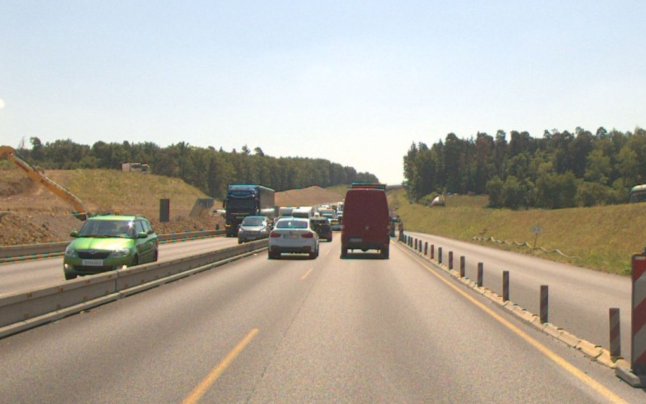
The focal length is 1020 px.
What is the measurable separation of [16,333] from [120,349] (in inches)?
82.6

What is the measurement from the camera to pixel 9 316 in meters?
13.4

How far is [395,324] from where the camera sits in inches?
596

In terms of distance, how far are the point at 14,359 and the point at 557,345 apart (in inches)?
252

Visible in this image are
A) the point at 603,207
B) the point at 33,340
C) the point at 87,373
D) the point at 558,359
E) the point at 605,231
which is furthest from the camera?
the point at 603,207

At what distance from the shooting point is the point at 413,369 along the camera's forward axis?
10648 mm

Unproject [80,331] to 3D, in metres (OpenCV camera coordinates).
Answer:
(-3.26, 1.65, 13.97)

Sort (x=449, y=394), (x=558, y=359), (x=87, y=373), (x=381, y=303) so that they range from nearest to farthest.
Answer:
(x=449, y=394), (x=87, y=373), (x=558, y=359), (x=381, y=303)

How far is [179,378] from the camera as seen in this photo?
9922 millimetres

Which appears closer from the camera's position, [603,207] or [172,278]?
[172,278]

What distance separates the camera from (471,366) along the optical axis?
35.4ft

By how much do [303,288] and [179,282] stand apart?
11.5ft

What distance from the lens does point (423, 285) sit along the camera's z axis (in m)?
24.2

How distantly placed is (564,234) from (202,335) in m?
49.8

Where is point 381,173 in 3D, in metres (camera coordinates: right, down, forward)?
(4.55, -2.11, 78.40)

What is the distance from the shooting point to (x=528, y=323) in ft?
50.2

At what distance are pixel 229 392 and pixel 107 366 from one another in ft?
7.22

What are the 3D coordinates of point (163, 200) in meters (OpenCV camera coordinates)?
(-10.81, -0.13, 70.55)

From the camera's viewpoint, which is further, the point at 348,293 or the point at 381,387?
the point at 348,293

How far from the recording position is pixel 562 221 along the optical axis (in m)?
66.5

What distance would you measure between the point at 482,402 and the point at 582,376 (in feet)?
6.31

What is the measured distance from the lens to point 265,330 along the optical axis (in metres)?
14.2

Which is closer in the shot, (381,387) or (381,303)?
(381,387)
